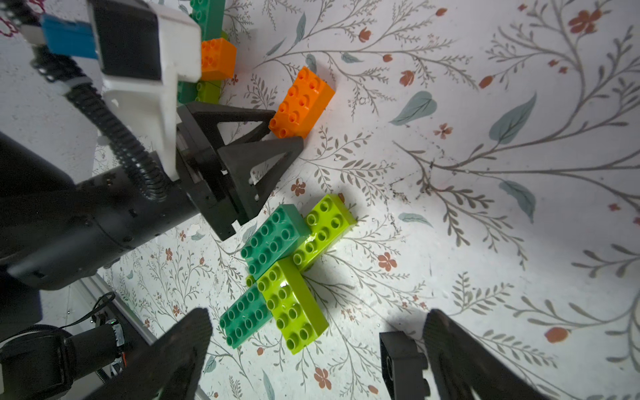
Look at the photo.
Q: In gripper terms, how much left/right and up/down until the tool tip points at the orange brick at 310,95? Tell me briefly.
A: 8 mm left and 74 mm up, roughly.
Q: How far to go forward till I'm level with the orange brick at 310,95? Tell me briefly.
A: The orange brick at 310,95: 156 mm.
